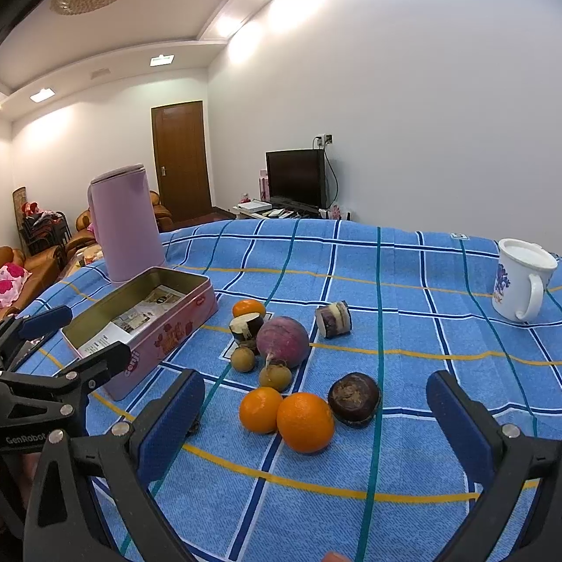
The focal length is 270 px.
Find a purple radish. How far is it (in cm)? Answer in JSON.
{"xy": [283, 337], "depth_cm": 24.4}
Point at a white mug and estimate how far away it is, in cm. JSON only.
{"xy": [526, 267], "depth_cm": 26.6}
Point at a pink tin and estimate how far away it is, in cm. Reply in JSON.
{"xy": [152, 341], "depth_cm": 25.5}
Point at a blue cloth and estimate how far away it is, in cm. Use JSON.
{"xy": [237, 493], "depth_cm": 14.7}
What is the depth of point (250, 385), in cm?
24.5
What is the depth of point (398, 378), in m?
0.244
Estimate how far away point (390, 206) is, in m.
1.547
